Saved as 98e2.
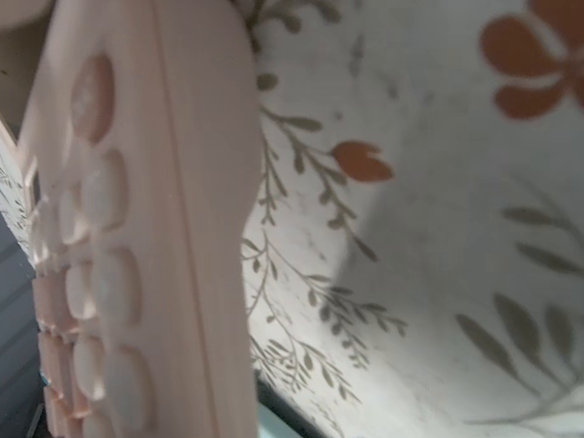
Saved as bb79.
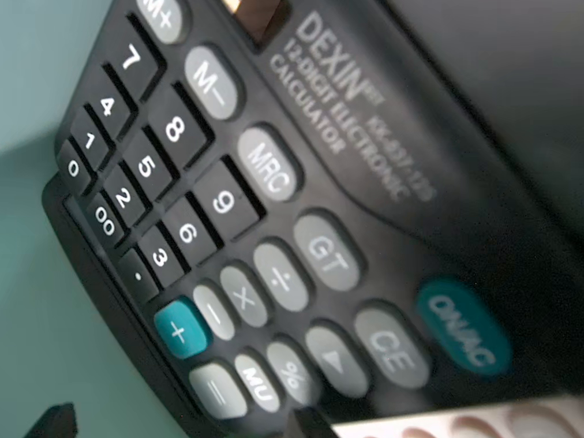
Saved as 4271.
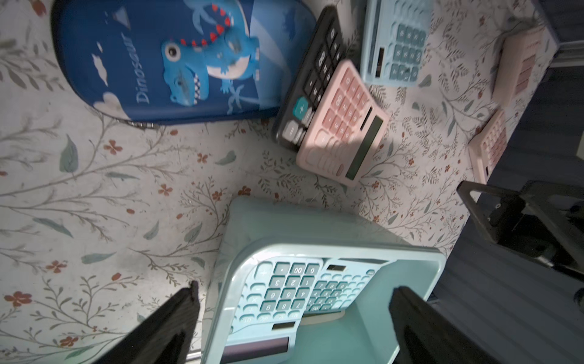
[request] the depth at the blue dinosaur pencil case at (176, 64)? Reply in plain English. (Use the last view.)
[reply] The blue dinosaur pencil case at (176, 64) appears at a camera distance of 175mm.
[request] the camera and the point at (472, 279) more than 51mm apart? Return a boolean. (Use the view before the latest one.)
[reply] true
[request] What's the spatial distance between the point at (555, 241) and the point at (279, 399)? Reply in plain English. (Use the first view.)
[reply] Measured in 3D, the distance from the point at (555, 241) to the point at (279, 399) is 125mm.
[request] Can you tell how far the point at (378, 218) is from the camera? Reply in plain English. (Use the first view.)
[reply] From the lens, the point at (378, 218) is about 87mm away.
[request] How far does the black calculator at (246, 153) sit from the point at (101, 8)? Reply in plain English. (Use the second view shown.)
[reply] The straight-line distance between the point at (101, 8) and the black calculator at (246, 153) is 61mm.
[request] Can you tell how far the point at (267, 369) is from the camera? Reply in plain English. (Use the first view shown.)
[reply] From the lens, the point at (267, 369) is about 160mm away.
